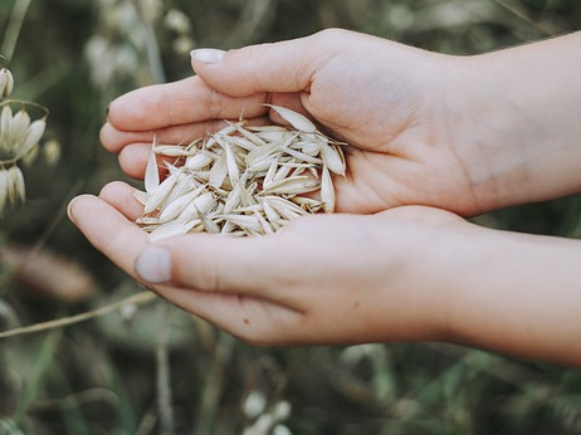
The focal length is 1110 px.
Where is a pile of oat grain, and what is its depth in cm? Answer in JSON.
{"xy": [242, 179], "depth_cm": 51.2}
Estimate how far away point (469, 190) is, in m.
0.511
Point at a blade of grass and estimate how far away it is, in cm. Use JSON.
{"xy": [37, 327], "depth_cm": 45.9}
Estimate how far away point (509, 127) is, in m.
0.510
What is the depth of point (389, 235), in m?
0.451
